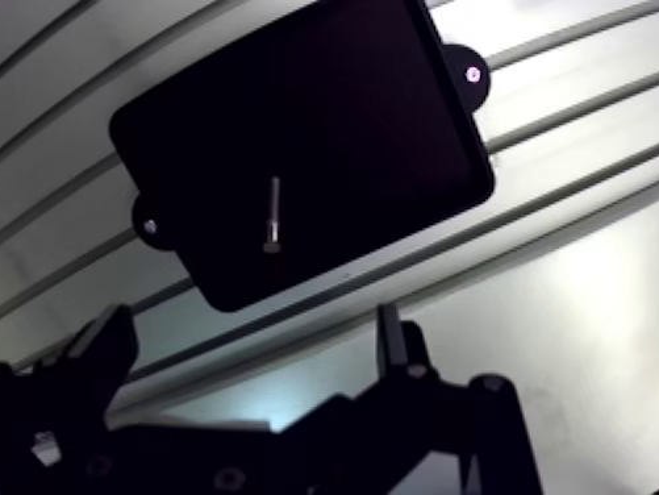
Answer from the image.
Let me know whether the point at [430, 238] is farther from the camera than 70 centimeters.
No.
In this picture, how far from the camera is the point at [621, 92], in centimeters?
Roughly 29.4 centimeters.
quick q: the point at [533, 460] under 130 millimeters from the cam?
Yes.
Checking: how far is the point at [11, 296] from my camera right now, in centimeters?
Roughly 34.2 centimeters.
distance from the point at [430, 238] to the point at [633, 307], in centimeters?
Roughly 17.8 centimeters.
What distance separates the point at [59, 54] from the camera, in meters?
Roughly 0.275 meters.
